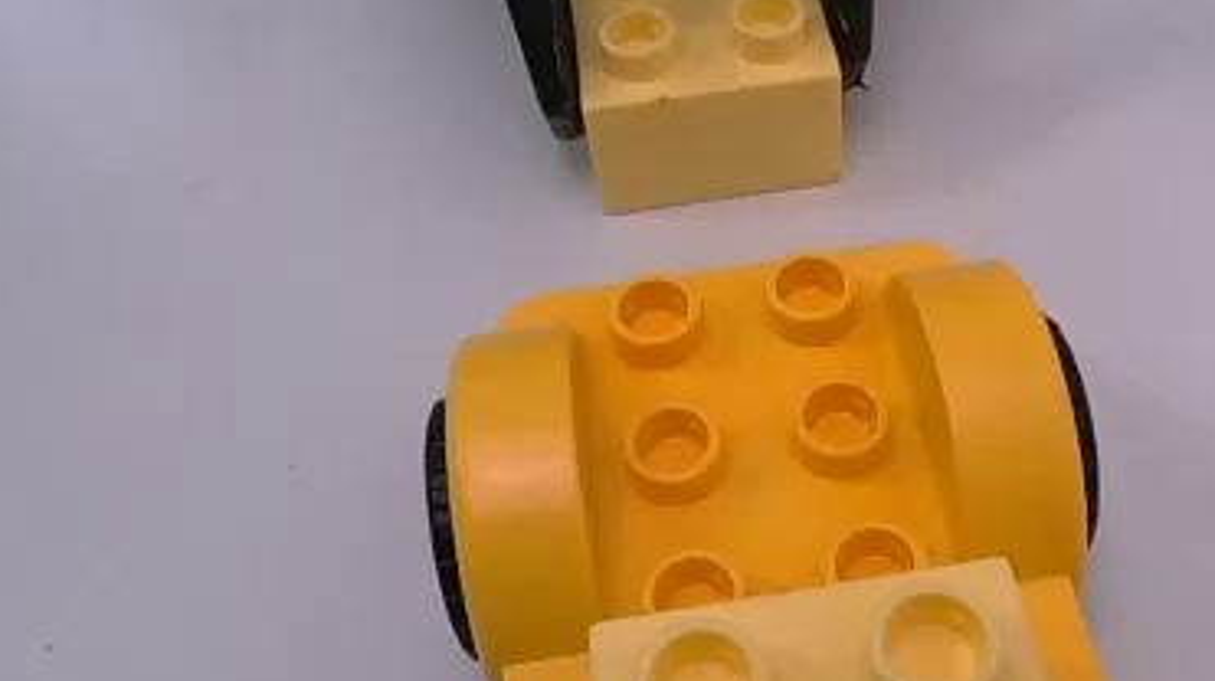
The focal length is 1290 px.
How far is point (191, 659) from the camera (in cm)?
13.6
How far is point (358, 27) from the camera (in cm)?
19.7
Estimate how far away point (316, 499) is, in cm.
14.7
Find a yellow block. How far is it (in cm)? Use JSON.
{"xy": [669, 440], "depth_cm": 12.5}
